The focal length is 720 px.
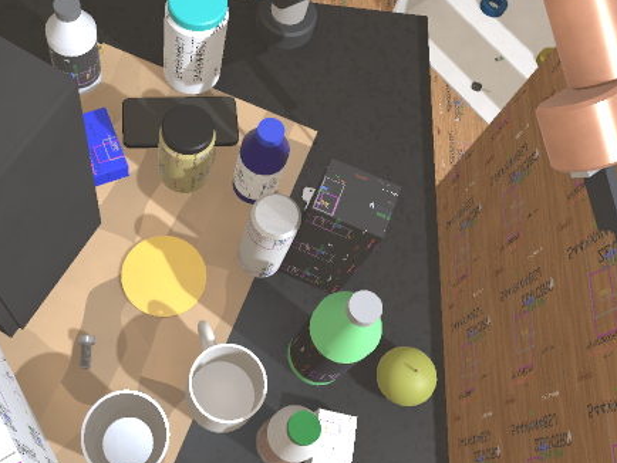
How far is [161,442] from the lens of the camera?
0.71 m

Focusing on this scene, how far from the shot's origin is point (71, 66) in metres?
0.84

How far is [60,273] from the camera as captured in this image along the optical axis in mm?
794

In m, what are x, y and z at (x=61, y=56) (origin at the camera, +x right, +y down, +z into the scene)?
(-0.294, -0.210, 0.819)

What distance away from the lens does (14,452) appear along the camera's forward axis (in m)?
0.47

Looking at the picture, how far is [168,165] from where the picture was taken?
0.81 metres

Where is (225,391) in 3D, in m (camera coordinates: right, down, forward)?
(-0.093, 0.176, 0.795)

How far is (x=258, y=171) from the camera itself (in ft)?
2.65

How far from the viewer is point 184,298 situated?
32.42 inches

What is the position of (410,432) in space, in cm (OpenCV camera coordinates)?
(10.9, 22.1, 82.7)

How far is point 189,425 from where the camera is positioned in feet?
2.55

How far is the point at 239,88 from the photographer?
948mm
